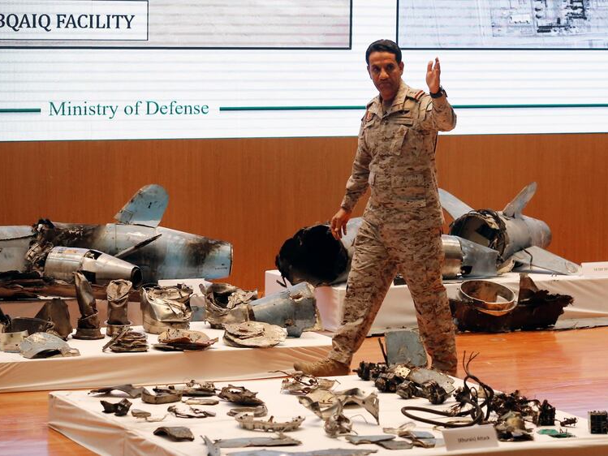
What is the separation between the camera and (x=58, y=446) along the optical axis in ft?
30.8

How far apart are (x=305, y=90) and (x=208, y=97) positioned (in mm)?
895

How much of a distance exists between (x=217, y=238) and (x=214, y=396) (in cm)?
779

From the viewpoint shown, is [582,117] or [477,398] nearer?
[477,398]

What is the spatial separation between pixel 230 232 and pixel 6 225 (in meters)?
2.03

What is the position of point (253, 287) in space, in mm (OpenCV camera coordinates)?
(-420, 498, 17951)

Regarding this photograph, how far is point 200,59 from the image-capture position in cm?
1728

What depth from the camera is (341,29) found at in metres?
17.9

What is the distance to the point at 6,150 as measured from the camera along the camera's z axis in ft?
54.6

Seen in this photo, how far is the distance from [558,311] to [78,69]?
4.23 metres

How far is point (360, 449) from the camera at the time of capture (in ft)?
26.9

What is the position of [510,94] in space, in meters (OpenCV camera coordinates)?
(1.83, -1.18, 19.02)

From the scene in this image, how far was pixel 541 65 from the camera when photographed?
63.1ft

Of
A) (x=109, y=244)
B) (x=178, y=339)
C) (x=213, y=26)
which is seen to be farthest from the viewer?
(x=213, y=26)

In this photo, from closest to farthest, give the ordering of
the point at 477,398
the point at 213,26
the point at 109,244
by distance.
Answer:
the point at 477,398 → the point at 109,244 → the point at 213,26

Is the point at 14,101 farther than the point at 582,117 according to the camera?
No

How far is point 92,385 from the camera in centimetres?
1135

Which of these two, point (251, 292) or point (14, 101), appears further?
point (14, 101)

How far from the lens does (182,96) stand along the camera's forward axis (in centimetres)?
1720

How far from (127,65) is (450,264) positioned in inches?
128

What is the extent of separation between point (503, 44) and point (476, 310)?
469cm

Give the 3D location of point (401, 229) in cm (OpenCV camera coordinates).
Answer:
(50, 1, 1100)

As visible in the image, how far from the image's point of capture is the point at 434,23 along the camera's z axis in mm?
18507
